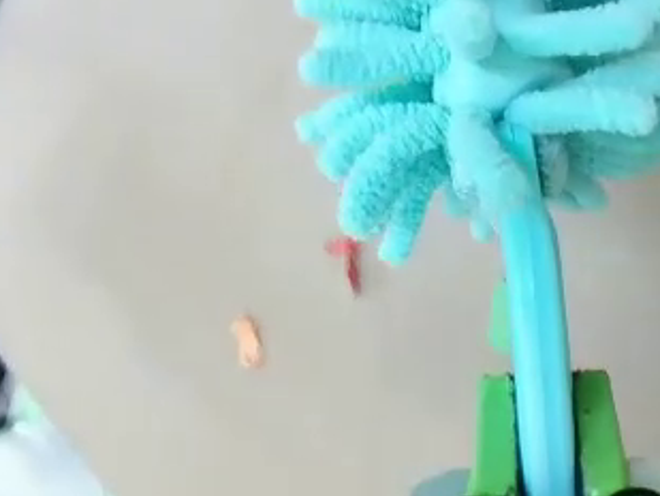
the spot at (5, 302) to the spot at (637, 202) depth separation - 27.1 cm.
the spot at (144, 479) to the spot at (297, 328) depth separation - 6.5 cm.
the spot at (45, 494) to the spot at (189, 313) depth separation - 17.7 cm.
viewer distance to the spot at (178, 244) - 47.4 cm.
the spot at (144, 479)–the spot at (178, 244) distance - 15.3 cm.
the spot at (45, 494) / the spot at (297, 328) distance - 37.3 cm.
